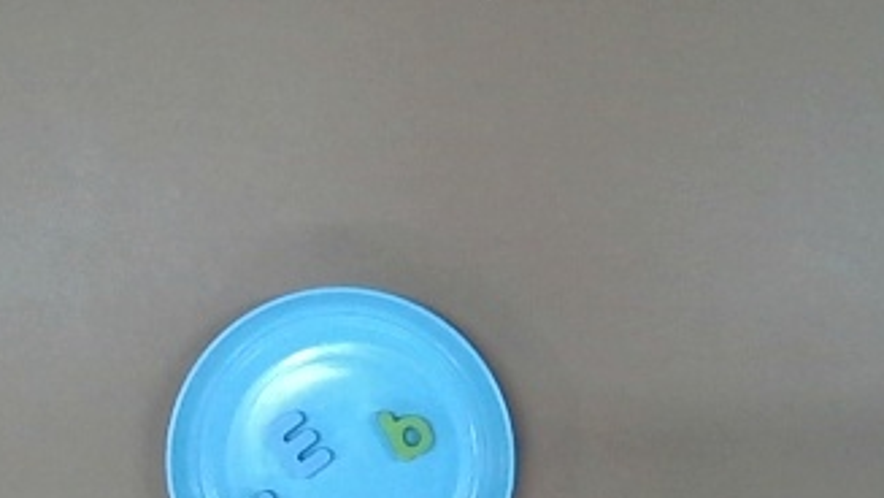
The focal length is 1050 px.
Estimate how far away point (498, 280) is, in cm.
62.4
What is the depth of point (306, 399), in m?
0.619
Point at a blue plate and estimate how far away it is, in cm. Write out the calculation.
Location: (344, 434)
Opposite edges: (168, 460), (514, 460)
Size in the image = 514 - 168 = 346 px
Actual size ≈ 19.9 cm
Distance from the camera = focal length × actual size / size in the image = 1050 × 19.9 / 346 = 60.4 cm
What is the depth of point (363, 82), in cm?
62.2
